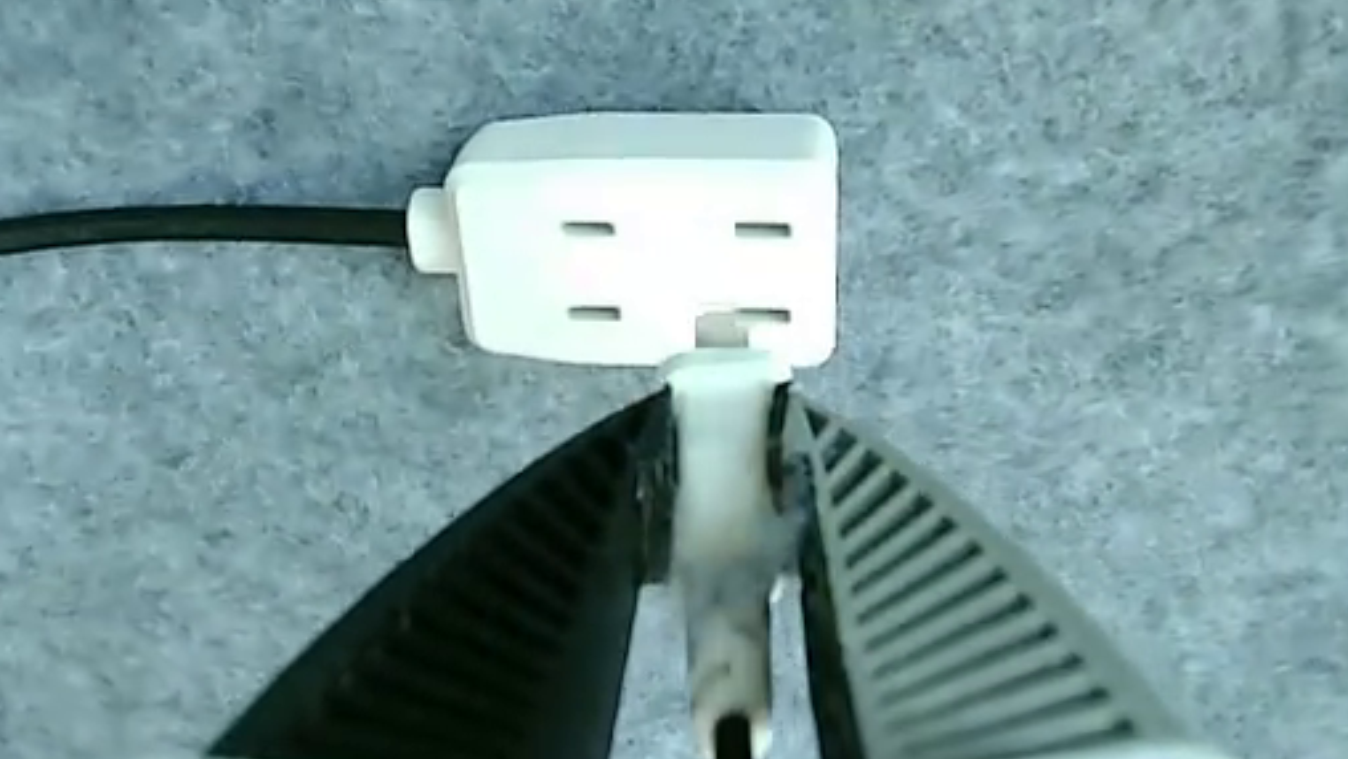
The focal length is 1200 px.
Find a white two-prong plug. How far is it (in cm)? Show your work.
Position in the image: (728, 463)
Edge pixels: (732, 348), (732, 715)
Size in pixels = 715 − 348 = 367 px
Actual size ≈ 3.8 cm
Depth = focal length × actual size / size in pixels = 1200 × 3.8 / 367 = 12.4 cm
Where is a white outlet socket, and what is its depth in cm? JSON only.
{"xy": [648, 232], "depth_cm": 15.2}
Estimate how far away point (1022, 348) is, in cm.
18.1
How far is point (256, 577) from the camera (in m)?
0.20
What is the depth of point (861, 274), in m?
0.17
